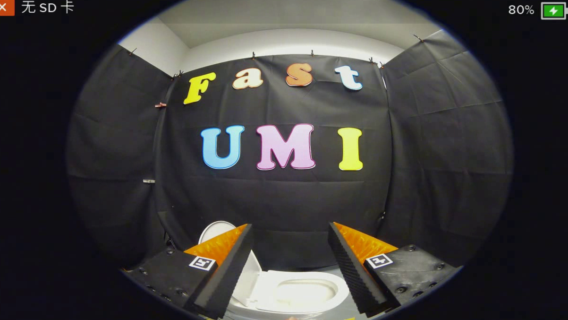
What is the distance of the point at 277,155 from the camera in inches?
37.88

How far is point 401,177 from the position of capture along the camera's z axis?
2.515 ft

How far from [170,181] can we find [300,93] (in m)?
1.34

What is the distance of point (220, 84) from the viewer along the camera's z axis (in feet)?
3.46

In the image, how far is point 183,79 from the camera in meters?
1.11

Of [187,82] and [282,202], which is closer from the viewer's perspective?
[282,202]

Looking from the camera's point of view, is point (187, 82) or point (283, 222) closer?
point (283, 222)

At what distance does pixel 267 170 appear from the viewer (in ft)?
3.16

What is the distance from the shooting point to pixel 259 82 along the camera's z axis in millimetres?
1021

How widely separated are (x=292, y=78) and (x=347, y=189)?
3.234 feet

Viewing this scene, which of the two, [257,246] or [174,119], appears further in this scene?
[174,119]

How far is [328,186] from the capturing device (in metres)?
0.91

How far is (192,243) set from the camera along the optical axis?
996 mm

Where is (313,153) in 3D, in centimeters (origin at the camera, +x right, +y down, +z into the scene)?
(18.5, -4.7, 93.4)

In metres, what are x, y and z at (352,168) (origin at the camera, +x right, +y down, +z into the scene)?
(0.432, 0.066, 0.894)

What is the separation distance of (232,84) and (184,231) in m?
1.51

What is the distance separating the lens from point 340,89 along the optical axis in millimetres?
928

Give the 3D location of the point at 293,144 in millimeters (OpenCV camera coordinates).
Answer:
(62, -109, 954)

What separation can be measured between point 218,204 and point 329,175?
80.8cm

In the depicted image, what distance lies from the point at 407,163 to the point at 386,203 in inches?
14.37

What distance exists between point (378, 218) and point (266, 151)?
3.192ft
